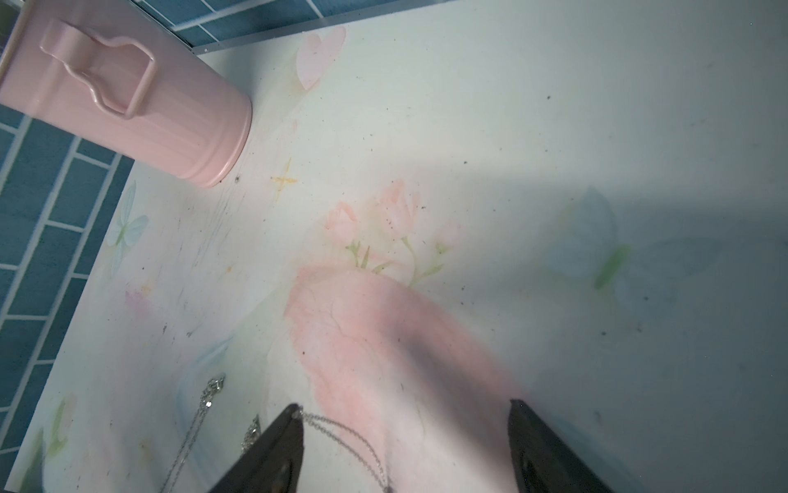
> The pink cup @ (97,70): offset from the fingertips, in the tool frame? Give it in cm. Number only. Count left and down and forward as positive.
(17.5, -10.6, 12.3)
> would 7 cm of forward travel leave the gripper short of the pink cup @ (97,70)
yes
